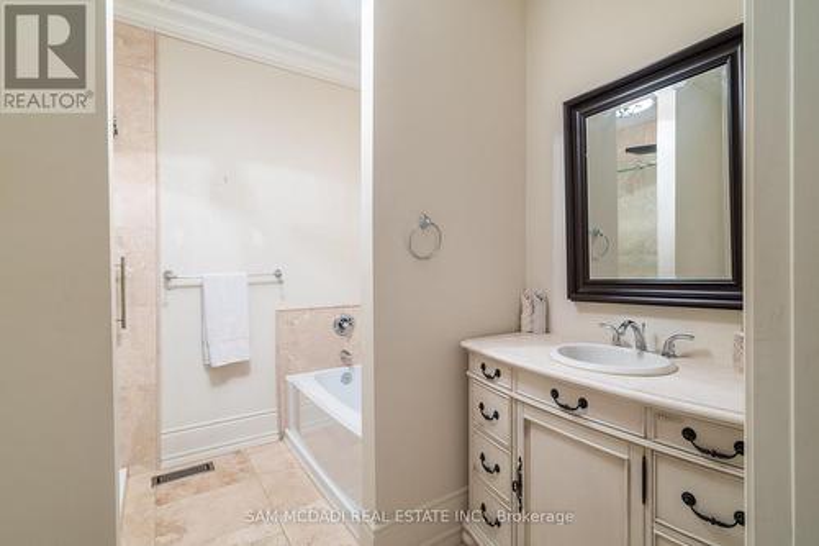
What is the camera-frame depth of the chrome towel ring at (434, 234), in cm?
154.6
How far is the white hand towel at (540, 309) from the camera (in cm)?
178.5
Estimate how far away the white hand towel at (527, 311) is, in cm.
180.1
